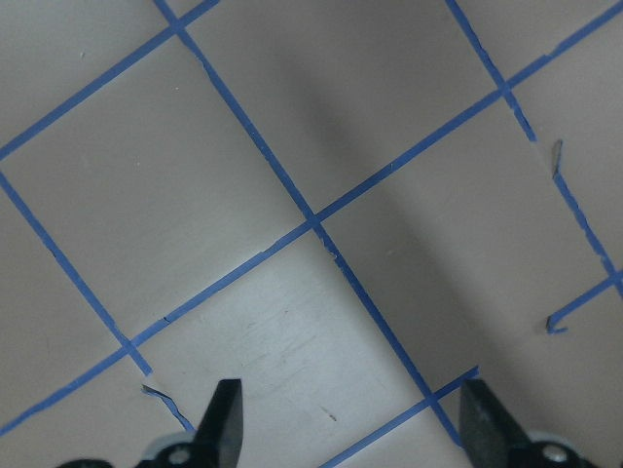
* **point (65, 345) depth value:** 49.4 centimeters
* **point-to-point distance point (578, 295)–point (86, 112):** 56.6 centimeters
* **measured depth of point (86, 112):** 46.6 centimeters
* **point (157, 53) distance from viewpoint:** 46.2 centimeters
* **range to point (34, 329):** 49.1 centimeters
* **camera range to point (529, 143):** 48.1 centimeters
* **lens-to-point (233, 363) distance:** 50.1 centimeters
